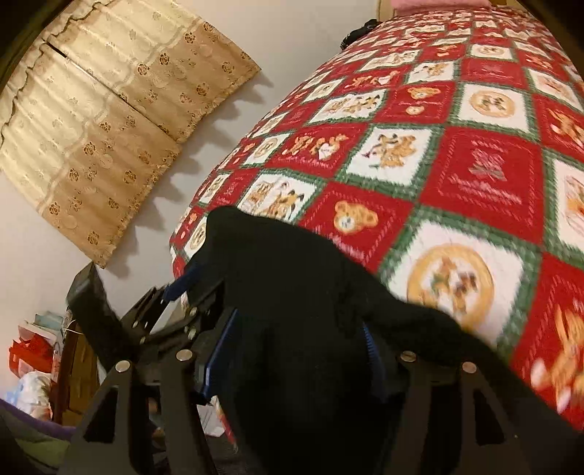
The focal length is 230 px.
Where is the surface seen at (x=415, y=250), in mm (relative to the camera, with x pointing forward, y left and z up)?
(119, -71, 1)

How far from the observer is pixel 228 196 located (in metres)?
0.350

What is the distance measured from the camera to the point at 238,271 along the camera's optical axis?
0.673 ft

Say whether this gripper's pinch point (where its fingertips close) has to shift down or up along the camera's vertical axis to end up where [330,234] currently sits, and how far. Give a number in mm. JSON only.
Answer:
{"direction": "up", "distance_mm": 50}

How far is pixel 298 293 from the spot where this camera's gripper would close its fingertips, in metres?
0.026

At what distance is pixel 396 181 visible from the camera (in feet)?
0.499

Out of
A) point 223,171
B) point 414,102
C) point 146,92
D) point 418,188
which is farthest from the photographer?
point 146,92

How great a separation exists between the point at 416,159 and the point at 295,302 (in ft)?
0.473

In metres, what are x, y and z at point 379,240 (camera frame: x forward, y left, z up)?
(0.138, -0.055, 0.008)

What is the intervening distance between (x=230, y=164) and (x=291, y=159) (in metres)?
0.220

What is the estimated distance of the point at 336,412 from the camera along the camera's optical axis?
96 mm

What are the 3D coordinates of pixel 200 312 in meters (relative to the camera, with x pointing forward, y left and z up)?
(0.180, 0.082, -0.052)

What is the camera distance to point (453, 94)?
0.479 ft

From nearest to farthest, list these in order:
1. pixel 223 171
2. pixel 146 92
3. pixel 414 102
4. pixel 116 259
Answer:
1. pixel 414 102
2. pixel 223 171
3. pixel 146 92
4. pixel 116 259

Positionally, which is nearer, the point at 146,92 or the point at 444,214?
the point at 444,214

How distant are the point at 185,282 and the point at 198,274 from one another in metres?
0.018

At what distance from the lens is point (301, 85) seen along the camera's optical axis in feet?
1.678

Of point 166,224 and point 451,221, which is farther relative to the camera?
point 166,224

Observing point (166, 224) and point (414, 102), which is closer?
point (414, 102)

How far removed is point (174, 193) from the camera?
1157mm

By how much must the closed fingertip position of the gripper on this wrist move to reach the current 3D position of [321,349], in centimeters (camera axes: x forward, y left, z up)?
(-0.6, -1.4, -2.0)

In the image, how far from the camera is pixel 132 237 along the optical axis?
109.1cm

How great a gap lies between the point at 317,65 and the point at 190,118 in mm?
1048

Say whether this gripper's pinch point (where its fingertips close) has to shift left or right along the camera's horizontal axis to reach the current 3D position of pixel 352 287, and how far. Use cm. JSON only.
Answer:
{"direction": "right", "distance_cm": 3.4}

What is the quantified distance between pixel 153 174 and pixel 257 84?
85.8cm

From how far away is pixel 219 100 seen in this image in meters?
1.026

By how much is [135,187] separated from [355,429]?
4.415 feet
